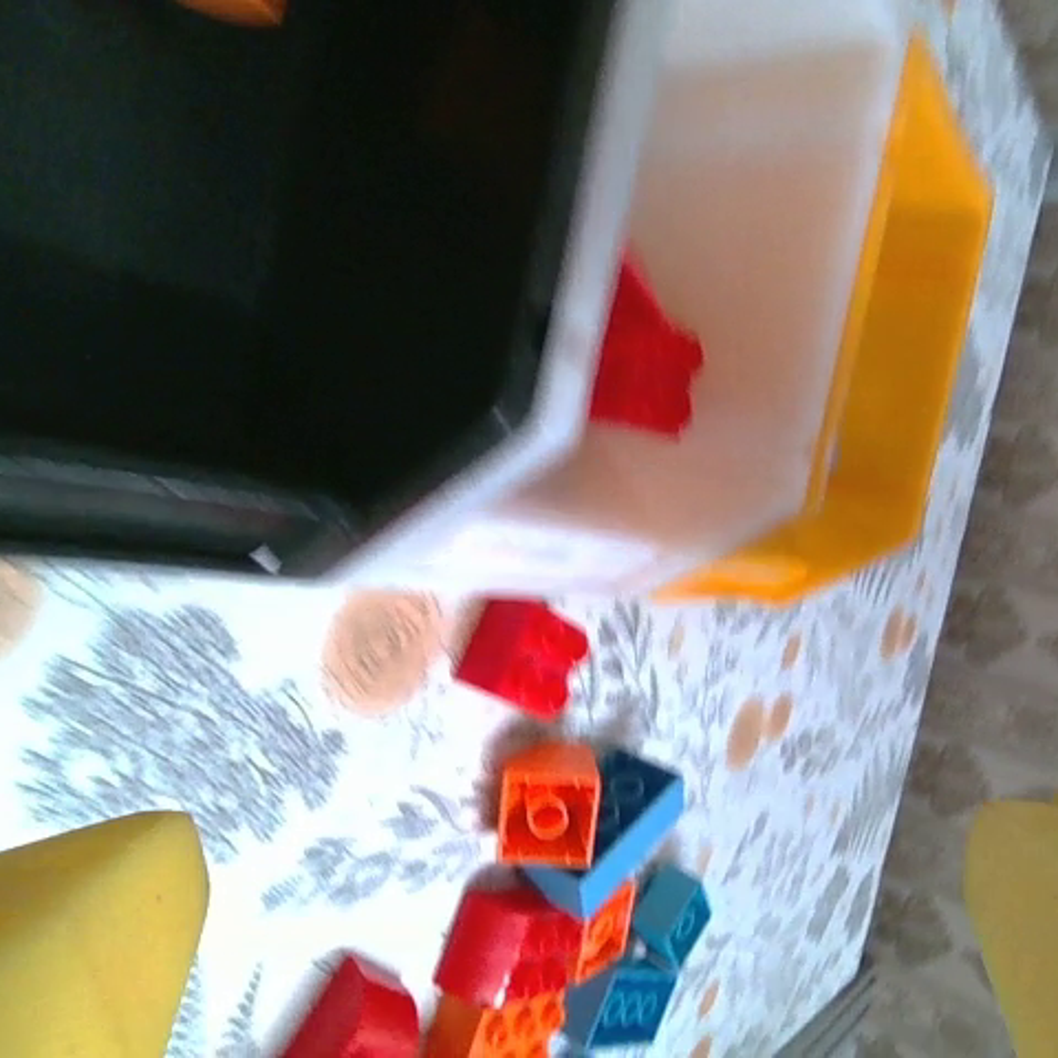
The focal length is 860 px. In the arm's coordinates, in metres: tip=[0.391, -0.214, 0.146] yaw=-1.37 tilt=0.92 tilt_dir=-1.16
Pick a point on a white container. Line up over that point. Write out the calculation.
White container: pixel (776, 89)
Spot straight below the gripper: (73, 599)
Offset right in the picture ≈ 0.196 m
Offset up in the picture ≈ 0.113 m
Picture right, in the arm's axes = (cos(yaw), sin(yaw)) = (cos(-1.37), sin(-1.37)) = (0.199, -0.980)
Picture up, in the arm's axes = (-sin(yaw), cos(yaw)) = (0.980, 0.199)
Move = offset right * picture right + offset up * picture up = 0.196 * (0.199, -0.980) + 0.113 * (0.980, 0.199) = (0.150, -0.170) m
Target = tip + move = (0.391, -0.214) + (0.150, -0.170) = (0.541, -0.384) m
Distance to move = sqrt(0.150^2 + (-0.170)^2) = 0.227 m
Lined up before the move (within 0.02 m)? 0.227 >= 0.02, so no
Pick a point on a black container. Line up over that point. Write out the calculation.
Black container: pixel (203, 285)
Spot straight below the gripper: (73, 599)
Offset right in the picture ≈ 0.034 m
Offset up in the picture ≈ 0.060 m
Picture right, in the arm's axes = (cos(yaw), sin(yaw)) = (cos(-1.37), sin(-1.37)) = (0.199, -0.980)
Picture up, in the arm's axes = (-sin(yaw), cos(yaw)) = (0.980, 0.199)
Move = offset right * picture right + offset up * picture up = 0.034 * (0.199, -0.980) + 0.060 * (0.980, 0.199) = (0.066, -0.021) m
Target = tip + move = (0.391, -0.214) + (0.066, -0.021) = (0.457, -0.235) m
Distance to move = sqrt(0.066^2 + (-0.021)^2) = 0.069 m
Lined up before the move (within 0.02 m)? 0.069 >= 0.02, so no
